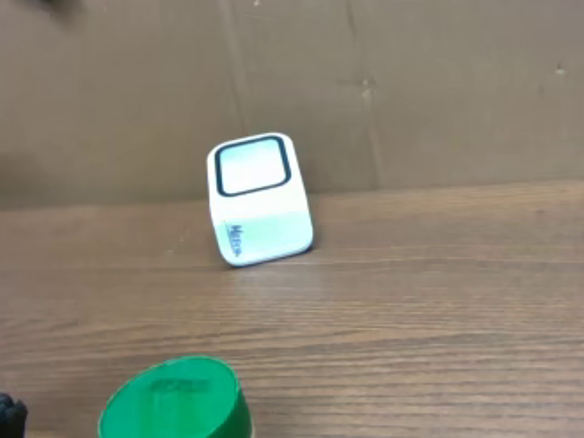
At what distance from the camera does the spot at pixel <205, 270> appear (mm)?
=> roughly 563 millimeters
The spot at pixel <96, 362> — depth (mm)?
=> roughly 461 millimeters
Range to the spot at pixel <572, 20> (mm)?
=> roughly 503 millimeters
Find the real distance, not the image one, between the spot at pixel <96, 362> and the spot at pixel <478, 314>. I need it in mm.
=> roughly 295 millimeters
What's the depth to the spot at pixel <483, 369> (mm)?
=> roughly 358 millimeters
Can you tell me whether the spot at pixel <478, 314> or the spot at pixel <116, 289> is closer to the camera?
=> the spot at pixel <478, 314>
